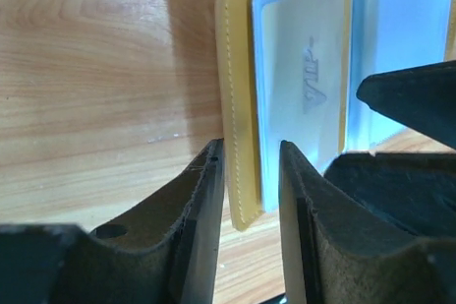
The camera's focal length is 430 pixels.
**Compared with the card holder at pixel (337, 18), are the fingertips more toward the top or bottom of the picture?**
bottom

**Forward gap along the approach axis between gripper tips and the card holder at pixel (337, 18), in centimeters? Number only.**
6.0

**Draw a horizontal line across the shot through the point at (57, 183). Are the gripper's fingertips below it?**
no

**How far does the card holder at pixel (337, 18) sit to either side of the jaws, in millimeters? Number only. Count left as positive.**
-36

